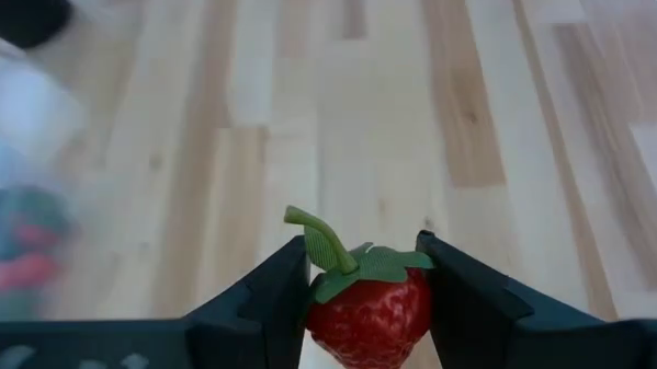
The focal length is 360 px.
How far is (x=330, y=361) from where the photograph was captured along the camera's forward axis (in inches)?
8.48

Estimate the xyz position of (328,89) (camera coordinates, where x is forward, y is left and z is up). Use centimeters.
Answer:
(29.9, 0.0, 8.0)

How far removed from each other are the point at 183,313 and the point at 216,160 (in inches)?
4.71

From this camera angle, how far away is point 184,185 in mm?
288

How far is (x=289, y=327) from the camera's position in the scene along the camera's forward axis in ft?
0.245

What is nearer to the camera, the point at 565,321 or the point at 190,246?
the point at 565,321

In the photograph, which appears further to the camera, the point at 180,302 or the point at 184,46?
the point at 184,46

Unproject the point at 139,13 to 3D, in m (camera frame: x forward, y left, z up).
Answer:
(0.389, 0.208, 0.188)

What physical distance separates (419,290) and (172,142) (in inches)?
10.99

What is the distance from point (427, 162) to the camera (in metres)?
0.255

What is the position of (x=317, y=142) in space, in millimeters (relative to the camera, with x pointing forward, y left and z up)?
(280, 9, 33)

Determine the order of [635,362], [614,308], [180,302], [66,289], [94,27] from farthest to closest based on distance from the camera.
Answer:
[94,27] > [66,289] > [180,302] > [614,308] > [635,362]

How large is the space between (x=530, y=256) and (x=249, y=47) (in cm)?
29.0

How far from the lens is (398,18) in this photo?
31.5 centimetres

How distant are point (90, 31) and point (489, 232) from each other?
45.2 cm

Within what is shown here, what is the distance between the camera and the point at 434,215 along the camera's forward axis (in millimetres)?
239

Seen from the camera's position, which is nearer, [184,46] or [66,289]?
[66,289]

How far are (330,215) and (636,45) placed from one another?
0.257 metres

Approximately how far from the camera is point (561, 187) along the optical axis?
23.0 centimetres

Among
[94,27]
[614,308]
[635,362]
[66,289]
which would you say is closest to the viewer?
[635,362]

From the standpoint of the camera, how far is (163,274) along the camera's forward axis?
260 mm

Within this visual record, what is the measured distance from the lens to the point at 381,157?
0.868 feet

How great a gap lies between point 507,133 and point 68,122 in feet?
1.287
